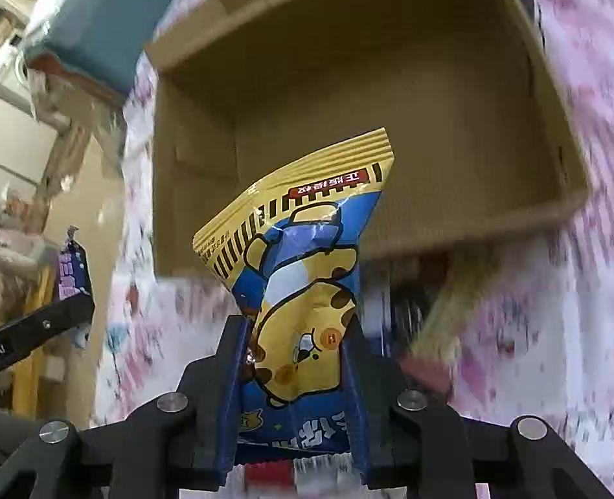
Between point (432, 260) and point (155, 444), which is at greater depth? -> Point (432, 260)
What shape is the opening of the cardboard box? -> The box's opening is roughly rectangular.
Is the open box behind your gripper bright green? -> No, the open box is brown.
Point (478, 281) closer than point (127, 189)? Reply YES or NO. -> YES
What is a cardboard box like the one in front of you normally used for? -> Storing or shipping things
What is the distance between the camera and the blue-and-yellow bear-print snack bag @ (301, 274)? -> 11.3 cm
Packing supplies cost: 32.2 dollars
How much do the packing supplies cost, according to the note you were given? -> The packing supplies cost 32.2 dollars.
